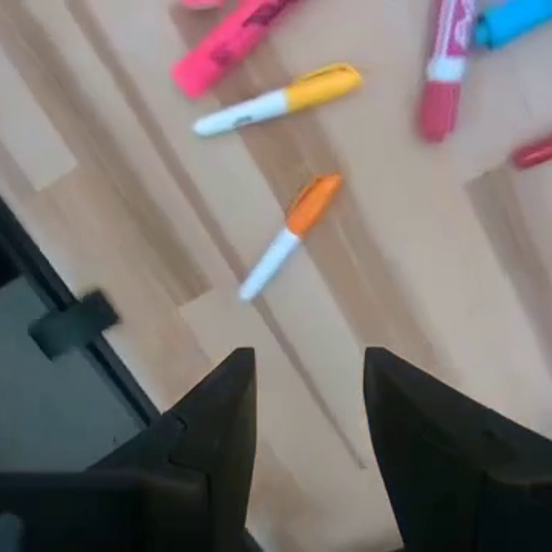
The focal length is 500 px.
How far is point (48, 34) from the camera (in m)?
0.254
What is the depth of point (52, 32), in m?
0.253
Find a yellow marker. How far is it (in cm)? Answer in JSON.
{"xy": [333, 82], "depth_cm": 23.8}
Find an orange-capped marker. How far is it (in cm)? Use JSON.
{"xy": [307, 212], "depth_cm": 26.1}
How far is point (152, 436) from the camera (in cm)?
6.7
